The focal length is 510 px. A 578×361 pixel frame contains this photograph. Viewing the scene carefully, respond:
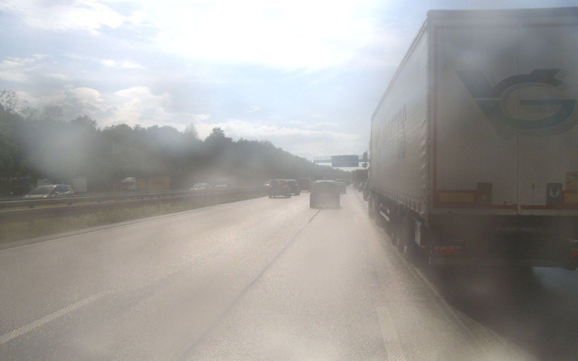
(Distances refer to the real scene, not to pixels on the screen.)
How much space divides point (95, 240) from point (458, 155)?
922 centimetres

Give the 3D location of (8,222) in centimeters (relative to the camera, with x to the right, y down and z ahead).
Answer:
(-711, 102, 1307)

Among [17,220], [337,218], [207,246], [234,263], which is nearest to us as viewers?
[234,263]

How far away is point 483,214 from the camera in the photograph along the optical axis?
720 centimetres

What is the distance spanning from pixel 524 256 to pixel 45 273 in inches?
285

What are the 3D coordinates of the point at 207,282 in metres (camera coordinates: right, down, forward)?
(-1.24, 1.48, 7.86)

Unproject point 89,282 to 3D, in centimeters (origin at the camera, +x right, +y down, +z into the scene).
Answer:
(-301, 146, 776)

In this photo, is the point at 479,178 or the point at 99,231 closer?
the point at 479,178

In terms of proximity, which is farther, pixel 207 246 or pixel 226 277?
pixel 207 246

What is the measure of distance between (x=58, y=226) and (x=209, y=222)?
568cm

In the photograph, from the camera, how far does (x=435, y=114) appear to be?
24.1 ft

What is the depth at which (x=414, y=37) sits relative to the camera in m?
7.09

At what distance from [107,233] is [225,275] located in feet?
26.0

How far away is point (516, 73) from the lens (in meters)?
7.06

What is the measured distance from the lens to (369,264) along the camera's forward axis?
9590mm

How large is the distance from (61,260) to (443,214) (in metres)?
6.92

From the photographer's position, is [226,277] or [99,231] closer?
[226,277]

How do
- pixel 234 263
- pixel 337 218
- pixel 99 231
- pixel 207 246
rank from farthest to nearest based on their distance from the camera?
pixel 337 218
pixel 99 231
pixel 207 246
pixel 234 263

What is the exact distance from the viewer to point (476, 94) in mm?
7045

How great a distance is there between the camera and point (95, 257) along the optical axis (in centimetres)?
1019

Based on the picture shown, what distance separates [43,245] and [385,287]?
8277 mm

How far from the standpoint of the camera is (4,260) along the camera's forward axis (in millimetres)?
9681

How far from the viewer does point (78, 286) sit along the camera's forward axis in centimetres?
731
